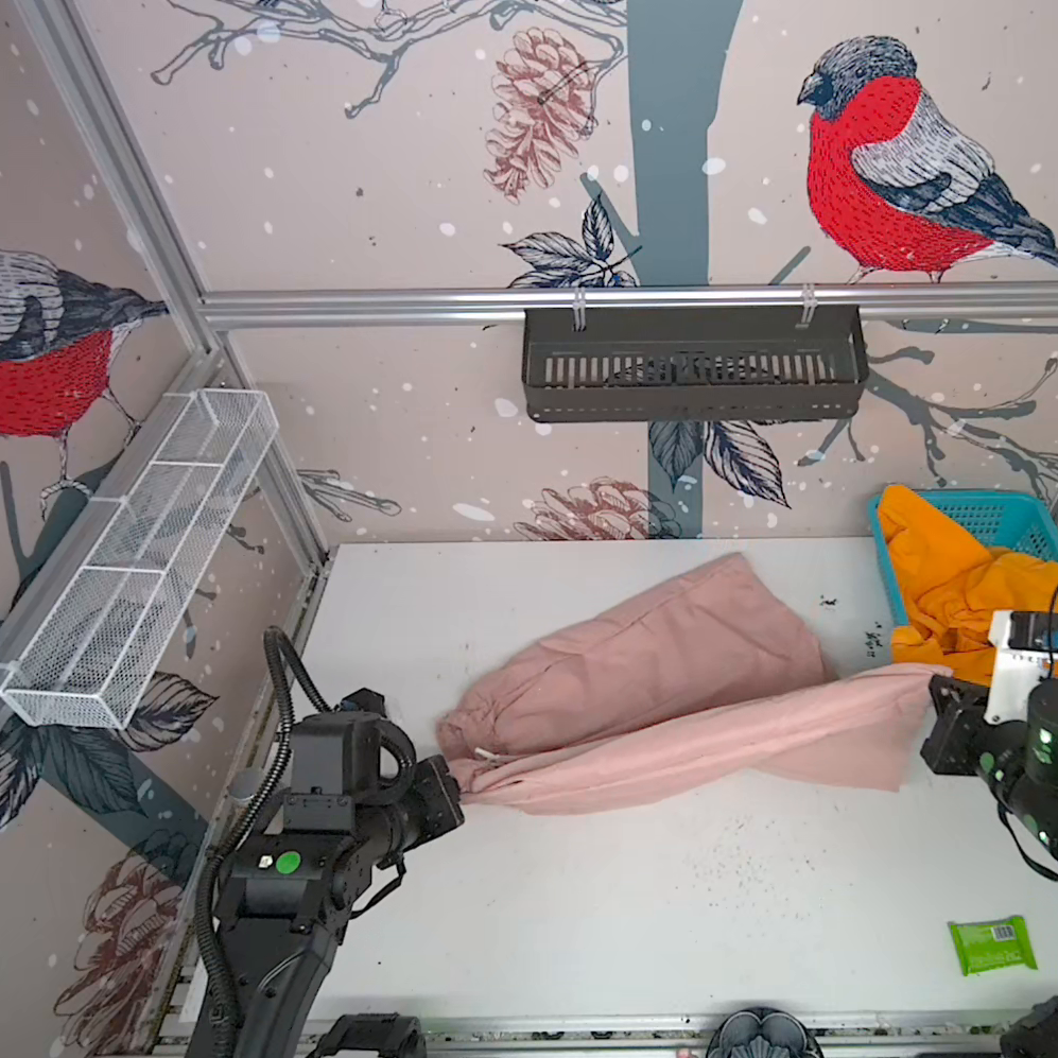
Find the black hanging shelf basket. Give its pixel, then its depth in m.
(804, 360), 0.956 m
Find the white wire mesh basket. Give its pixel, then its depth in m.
(141, 548), 0.802 m
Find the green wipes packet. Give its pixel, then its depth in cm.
(1004, 942), 83.3 cm
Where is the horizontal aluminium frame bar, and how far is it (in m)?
(561, 307), 0.914 m
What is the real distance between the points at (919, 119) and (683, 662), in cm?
69.0
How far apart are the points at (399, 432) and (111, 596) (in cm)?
46.7
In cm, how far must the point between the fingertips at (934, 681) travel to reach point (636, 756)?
28.5
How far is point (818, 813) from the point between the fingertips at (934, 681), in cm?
30.7
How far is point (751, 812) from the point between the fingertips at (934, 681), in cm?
32.6
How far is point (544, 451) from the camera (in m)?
1.13
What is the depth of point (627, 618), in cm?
112.0
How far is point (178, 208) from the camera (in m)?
0.87
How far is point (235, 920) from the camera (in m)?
0.48
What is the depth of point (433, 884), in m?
0.89
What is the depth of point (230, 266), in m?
0.92
